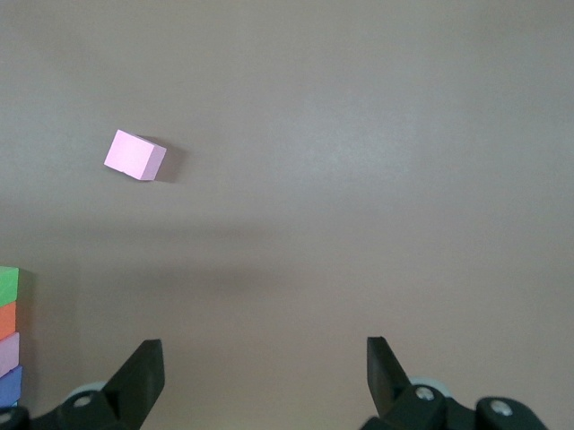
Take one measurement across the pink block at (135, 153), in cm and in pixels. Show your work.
Real span: about 5.9 cm
Edge pixels: (127, 174), (142, 139)
Apparent span = sqrt((142 - 127)^2 + (174 - 139)^2) = 38 px
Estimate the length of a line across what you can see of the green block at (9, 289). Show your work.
Real span: about 6.2 cm
Edge pixels: (9, 267), (9, 302)
Apparent span = 302 - 267 = 35 px
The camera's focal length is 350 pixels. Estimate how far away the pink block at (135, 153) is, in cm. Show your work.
Depth = focal length * real span / apparent span = 350 * 5.9 / 38 = 54.3 cm
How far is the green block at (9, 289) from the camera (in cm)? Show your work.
Depth = focal length * real span / apparent span = 350 * 6.2 / 35 = 62.0 cm
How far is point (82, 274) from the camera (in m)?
0.621
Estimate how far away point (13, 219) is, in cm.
61.0
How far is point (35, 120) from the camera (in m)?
0.590
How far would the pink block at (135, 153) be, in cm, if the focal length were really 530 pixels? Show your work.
Depth = focal length * real span / apparent span = 530 * 5.9 / 38 = 82.3 cm
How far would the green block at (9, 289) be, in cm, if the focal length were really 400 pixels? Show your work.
Depth = focal length * real span / apparent span = 400 * 6.2 / 35 = 70.9 cm
